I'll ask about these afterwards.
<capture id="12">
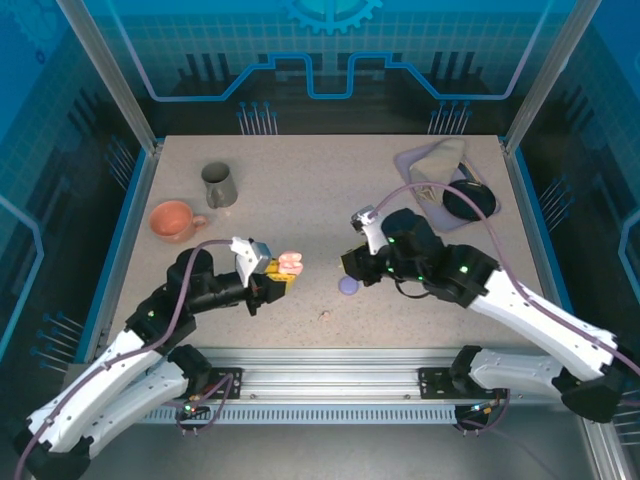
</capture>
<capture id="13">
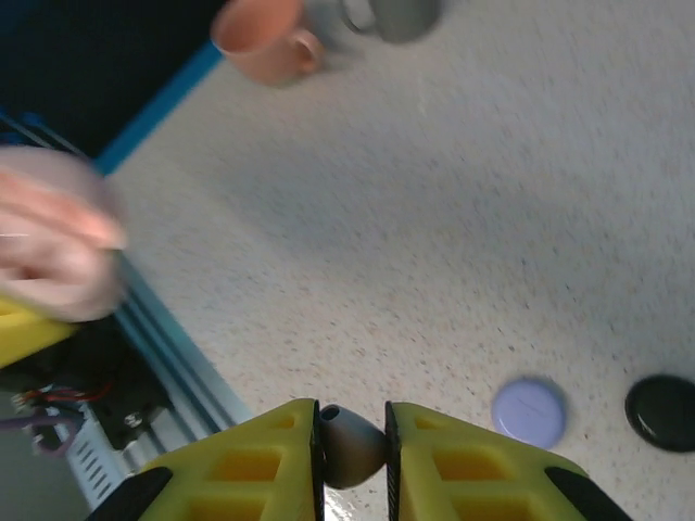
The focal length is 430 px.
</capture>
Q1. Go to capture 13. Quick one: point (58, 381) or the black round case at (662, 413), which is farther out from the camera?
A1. point (58, 381)

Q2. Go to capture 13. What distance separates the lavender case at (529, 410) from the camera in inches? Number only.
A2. 11.6

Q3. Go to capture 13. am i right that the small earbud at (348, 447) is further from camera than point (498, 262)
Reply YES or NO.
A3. NO

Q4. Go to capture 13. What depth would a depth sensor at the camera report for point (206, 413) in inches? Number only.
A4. 15.9

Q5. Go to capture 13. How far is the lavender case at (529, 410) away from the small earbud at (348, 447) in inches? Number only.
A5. 10.0

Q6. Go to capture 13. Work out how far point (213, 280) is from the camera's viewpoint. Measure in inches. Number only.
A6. 18.2

